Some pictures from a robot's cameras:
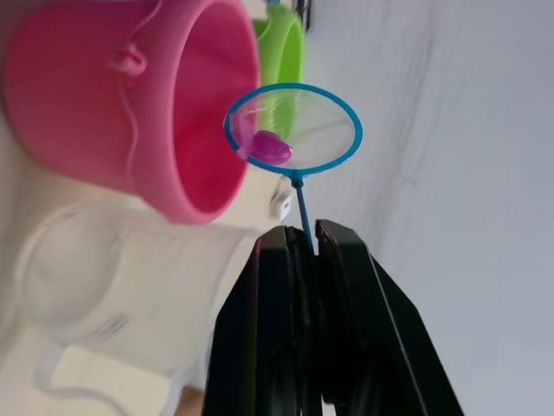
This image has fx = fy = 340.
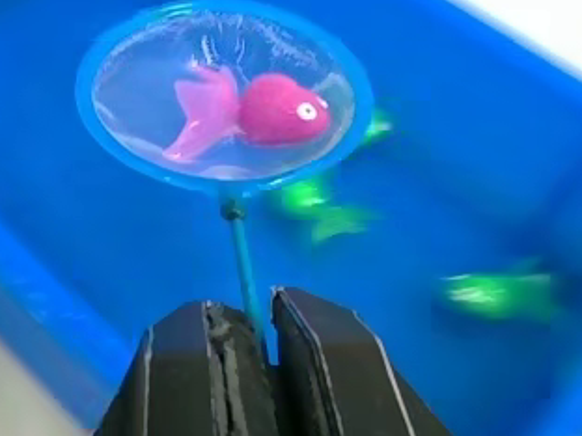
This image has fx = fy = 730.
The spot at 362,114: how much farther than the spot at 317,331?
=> around 14.2 centimetres
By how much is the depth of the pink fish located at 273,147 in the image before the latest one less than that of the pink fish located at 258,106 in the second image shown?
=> 4.6 centimetres
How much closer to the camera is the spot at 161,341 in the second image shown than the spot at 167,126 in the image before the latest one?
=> 5.1 centimetres
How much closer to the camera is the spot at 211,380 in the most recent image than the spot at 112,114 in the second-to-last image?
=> 6.1 centimetres
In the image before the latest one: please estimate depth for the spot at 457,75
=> around 61.2 centimetres
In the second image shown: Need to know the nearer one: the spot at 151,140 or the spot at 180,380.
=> the spot at 180,380
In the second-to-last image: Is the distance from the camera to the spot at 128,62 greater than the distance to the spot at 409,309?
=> yep
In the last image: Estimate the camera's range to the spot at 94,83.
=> around 18.7 centimetres
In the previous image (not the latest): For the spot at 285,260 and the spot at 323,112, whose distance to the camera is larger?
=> the spot at 323,112
